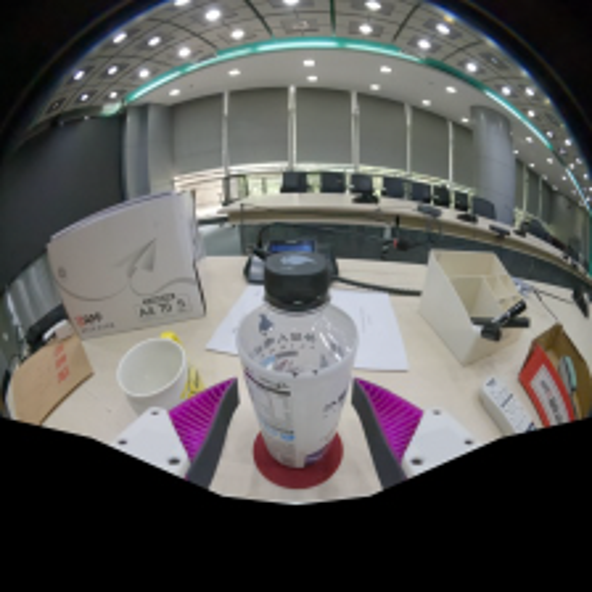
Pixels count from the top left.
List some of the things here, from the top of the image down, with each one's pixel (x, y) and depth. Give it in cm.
1. black office chair: [292, 181]; 399.2 cm
2. black office chair: [329, 181]; 400.5 cm
3. black office chair: [360, 183]; 420.2 cm
4. black office chair: [392, 188]; 409.4 cm
5. black office chair: [421, 191]; 412.4 cm
6. black office chair: [440, 194]; 427.2 cm
7. black office chair: [461, 199]; 436.3 cm
8. small white box: [128, 265]; 29.5 cm
9. beige desk organizer: [461, 286]; 33.0 cm
10. white paper sheet: [381, 347]; 32.2 cm
11. clear plastic bottle: [297, 352]; 10.3 cm
12. white cup: [154, 373]; 21.6 cm
13. red round coaster: [286, 477]; 16.5 cm

